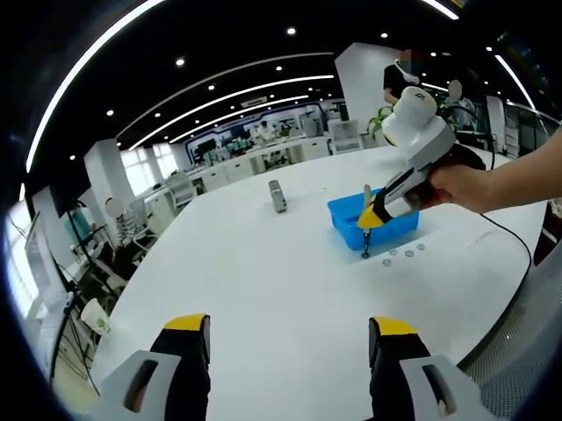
Prompt: Q: distance between pixel (x=151, y=334) and pixel (x=152, y=172)? Answer in centimeters.
Response: 622.9 cm

Prompt: From where this photo was taken, how far away is pixel (x=151, y=334)? Answer in centimeters.
Response: 22.6 cm

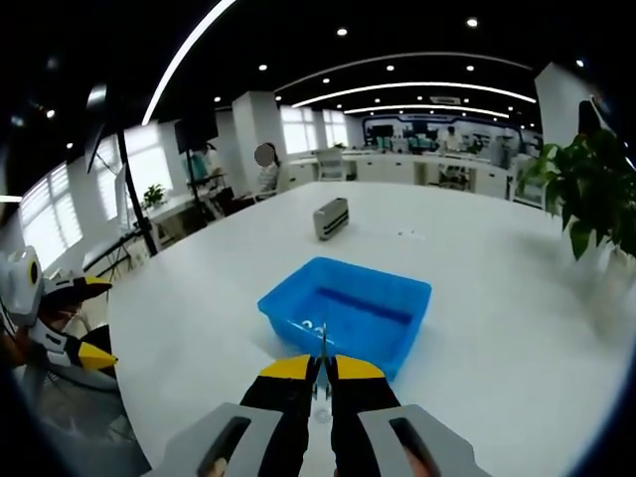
Prompt: Q: distance between pixel (x=408, y=114) and pixel (x=194, y=358)? Answer in centimeters.
Response: 639.6 cm

Prompt: From where this photo was taken, how far away is pixel (x=489, y=251)? Answer in centimeters.
Response: 33.7 cm

